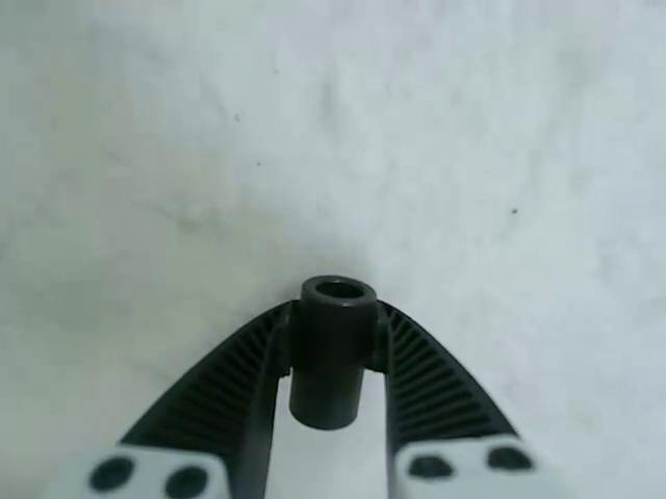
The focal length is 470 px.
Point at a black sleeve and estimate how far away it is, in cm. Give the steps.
Pixel: (331, 348)
Endpoints: (317, 429), (346, 277)
Apparent span = sqrt((346 - 317)**2 + (429 - 277)**2) = 155 px
Physical span ~ 3.8 cm
Depth = focal length * physical span / apparent span = 470 * 3.8 / 155 = 11.5 cm
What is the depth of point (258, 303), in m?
0.127
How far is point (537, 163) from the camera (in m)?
0.119
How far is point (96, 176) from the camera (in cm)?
11.6
